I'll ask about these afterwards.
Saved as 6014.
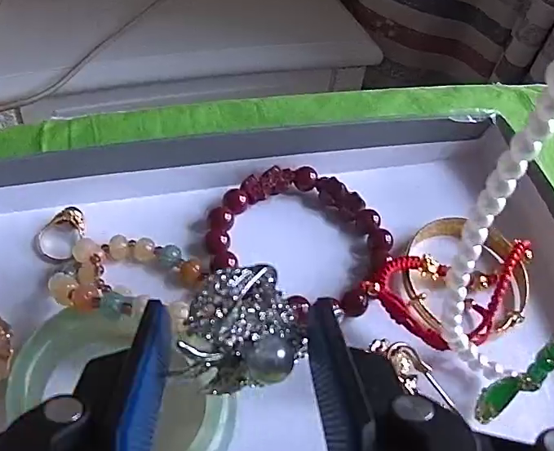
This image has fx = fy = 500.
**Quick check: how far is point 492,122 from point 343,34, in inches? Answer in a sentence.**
The real-world distance between point 492,122 and point 343,34 is approximately 16.8 inches.

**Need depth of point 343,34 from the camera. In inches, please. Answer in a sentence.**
In camera coordinates, point 343,34 has a depth of 24.5 inches.

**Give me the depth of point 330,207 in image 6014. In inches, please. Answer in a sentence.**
Point 330,207 in image 6014 sits 9.1 inches from the camera.

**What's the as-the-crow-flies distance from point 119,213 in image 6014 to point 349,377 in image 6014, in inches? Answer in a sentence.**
The vector from point 119,213 in image 6014 to point 349,377 in image 6014 has a length of 6.0 inches.

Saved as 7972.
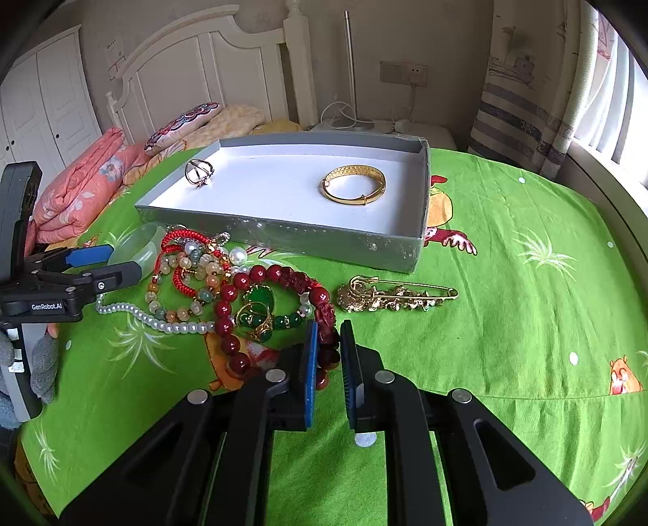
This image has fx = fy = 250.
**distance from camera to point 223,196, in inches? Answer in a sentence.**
The distance between the lens and point 223,196 is 9.7 inches.

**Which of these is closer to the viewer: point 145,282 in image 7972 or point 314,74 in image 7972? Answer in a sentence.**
Out of point 145,282 in image 7972 and point 314,74 in image 7972, closest to the camera is point 145,282 in image 7972.

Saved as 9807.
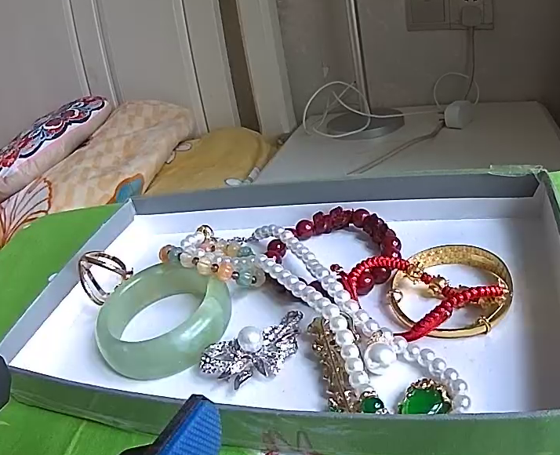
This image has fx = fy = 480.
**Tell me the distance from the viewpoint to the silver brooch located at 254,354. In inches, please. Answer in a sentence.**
The distance from the camera to the silver brooch located at 254,354 comes out to 8.3 inches.

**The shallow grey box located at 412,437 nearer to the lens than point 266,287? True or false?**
true

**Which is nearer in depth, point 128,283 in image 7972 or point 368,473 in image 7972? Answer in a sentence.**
Comparing how far point 128,283 in image 7972 and point 368,473 in image 7972 are from the camera, the nearer is point 368,473 in image 7972.

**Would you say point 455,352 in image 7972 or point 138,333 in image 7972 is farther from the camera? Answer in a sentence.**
For point 455,352 in image 7972 versus point 138,333 in image 7972, the deeper object is point 138,333 in image 7972.

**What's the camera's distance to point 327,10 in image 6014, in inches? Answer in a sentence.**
The range from the camera to point 327,10 in image 6014 is 26.1 inches.

